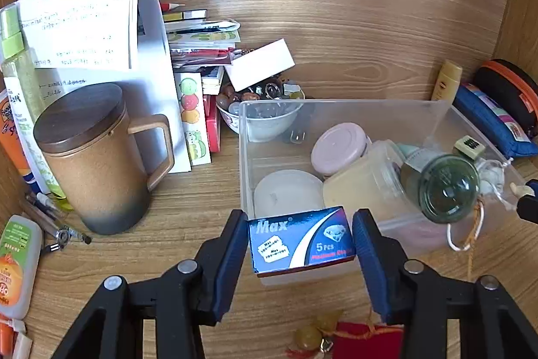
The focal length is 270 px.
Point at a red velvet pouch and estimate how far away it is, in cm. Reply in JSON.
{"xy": [364, 358], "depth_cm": 12.9}
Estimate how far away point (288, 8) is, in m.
0.307
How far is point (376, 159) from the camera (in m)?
0.184
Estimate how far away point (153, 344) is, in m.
0.129
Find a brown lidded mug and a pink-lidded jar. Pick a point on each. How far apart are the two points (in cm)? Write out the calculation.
Brown lidded mug: at (96, 164), depth ≈ 15.0 cm
Pink-lidded jar: at (339, 143), depth ≈ 25.6 cm
Gap across the image ≈ 18.7 cm
Depth gap = 25.6 − 15.0 = 10.6 cm
Total distance = √(gap across the image² + depth gap²) = √(18.7² + 10.6²) = 21.5 cm
